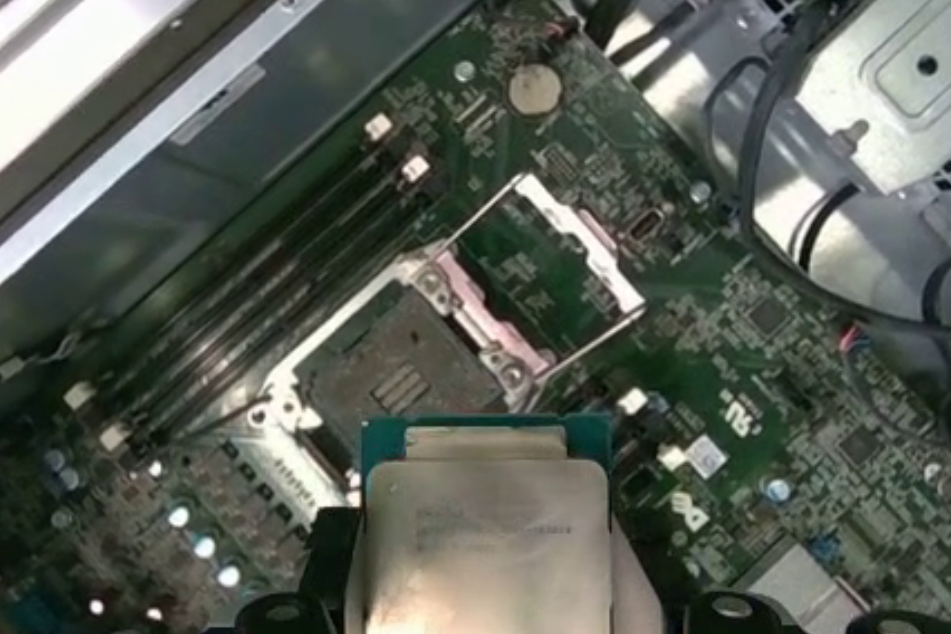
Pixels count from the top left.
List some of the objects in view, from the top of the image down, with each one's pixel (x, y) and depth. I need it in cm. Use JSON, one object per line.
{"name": "black cable", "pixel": [726, 83], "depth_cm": 31.2}
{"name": "black cable", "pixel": [840, 197], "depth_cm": 33.9}
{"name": "black cable", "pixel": [858, 385], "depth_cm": 32.6}

